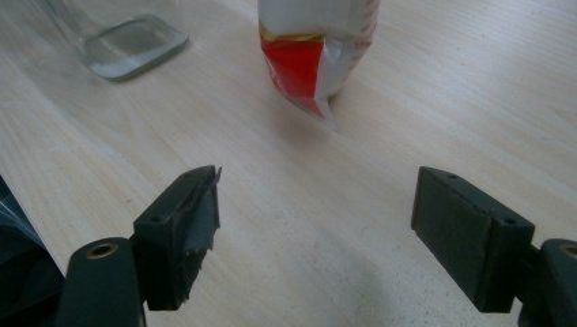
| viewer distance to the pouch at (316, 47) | 5 in |
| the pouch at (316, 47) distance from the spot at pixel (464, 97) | 5 in |
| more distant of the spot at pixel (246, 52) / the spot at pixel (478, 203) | the spot at pixel (246, 52) |
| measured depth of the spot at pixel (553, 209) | 6 in |
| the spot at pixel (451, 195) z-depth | 3 in |
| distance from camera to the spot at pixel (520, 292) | 3 in |
